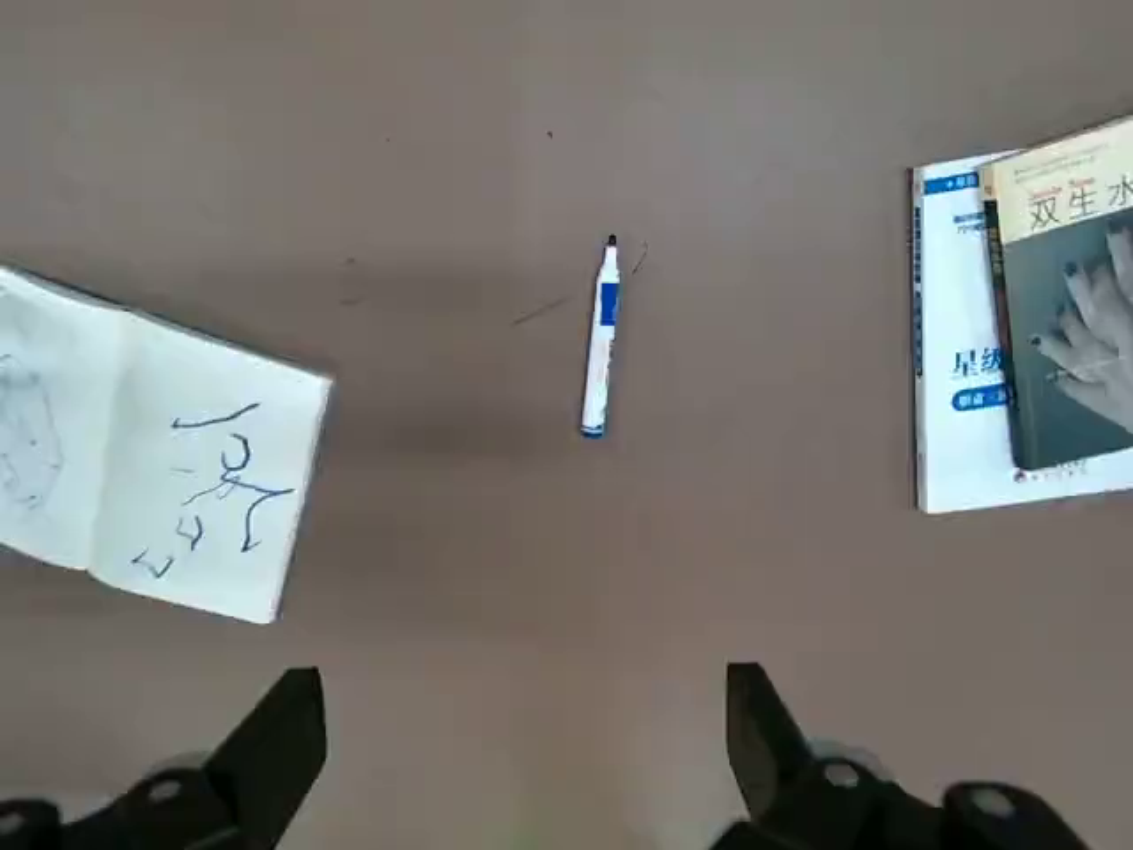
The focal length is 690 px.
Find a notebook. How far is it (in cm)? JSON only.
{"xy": [160, 470], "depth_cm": 49.8}
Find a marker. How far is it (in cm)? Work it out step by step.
Pixel: (599, 346)
Opposite edges: (591, 438), (613, 234)
Apparent size = √((613 − 591)² + (438 − 234)²) = 205 px
Physical size ≈ 13.8 cm
Distance = focal length × physical size ÷ apparent size = 690 × 13.8 ÷ 205 = 46.4 cm
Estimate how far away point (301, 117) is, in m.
0.435
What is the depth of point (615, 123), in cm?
43.1
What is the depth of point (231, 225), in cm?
45.6
